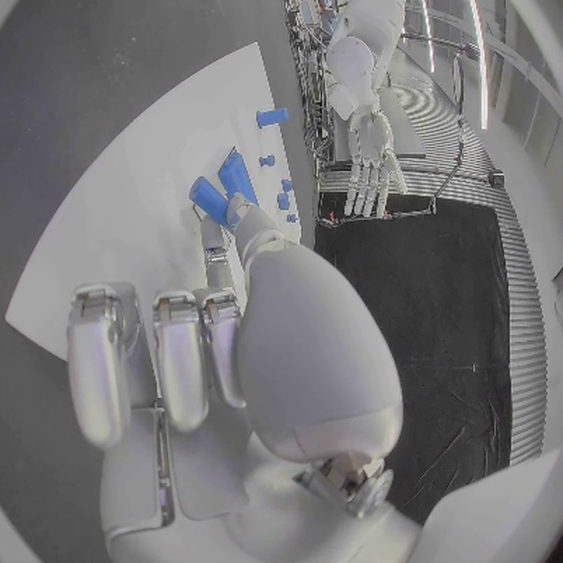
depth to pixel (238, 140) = 19.9 centimeters
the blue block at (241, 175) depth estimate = 16.2 centimeters
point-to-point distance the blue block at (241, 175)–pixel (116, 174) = 10.7 centimeters
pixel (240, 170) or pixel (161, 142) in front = pixel (161, 142)
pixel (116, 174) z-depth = 8.1 centimeters
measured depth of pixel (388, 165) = 28.4 centimeters
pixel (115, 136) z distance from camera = 7.5 centimeters
